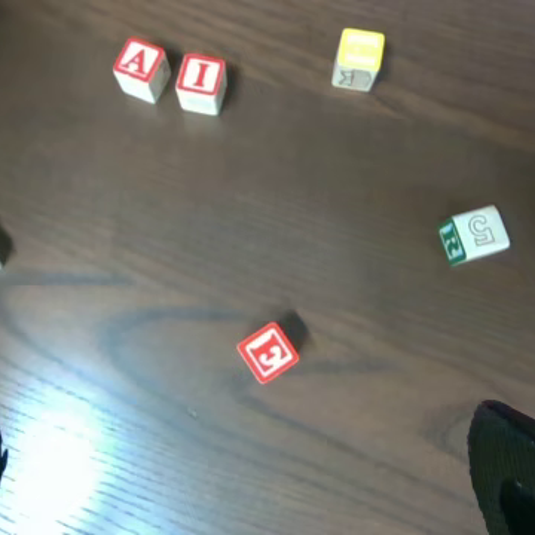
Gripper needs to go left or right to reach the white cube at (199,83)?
left

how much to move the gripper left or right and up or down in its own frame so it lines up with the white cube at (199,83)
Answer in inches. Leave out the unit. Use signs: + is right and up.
-0.9, 1.8

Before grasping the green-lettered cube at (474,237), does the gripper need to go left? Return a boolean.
False

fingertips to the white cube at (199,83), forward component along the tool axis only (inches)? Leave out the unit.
11.6

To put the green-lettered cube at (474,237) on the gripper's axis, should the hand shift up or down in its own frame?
down

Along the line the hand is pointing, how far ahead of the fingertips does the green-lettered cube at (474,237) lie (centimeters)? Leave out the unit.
22.6

